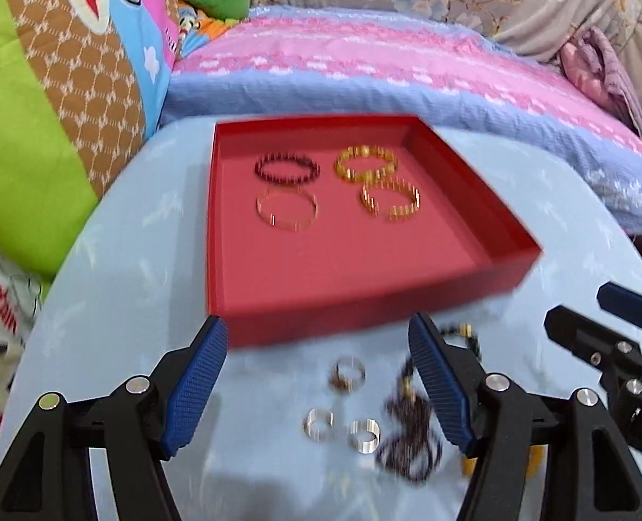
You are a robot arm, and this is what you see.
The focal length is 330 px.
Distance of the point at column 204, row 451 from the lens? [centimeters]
16.4 centimeters
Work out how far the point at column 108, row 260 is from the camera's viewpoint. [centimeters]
24.5 centimeters
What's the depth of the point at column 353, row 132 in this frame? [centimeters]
36.4 centimeters
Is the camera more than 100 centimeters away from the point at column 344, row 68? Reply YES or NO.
NO
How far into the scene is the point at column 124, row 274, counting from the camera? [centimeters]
23.8 centimeters
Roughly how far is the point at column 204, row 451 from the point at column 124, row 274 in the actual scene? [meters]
0.154 meters
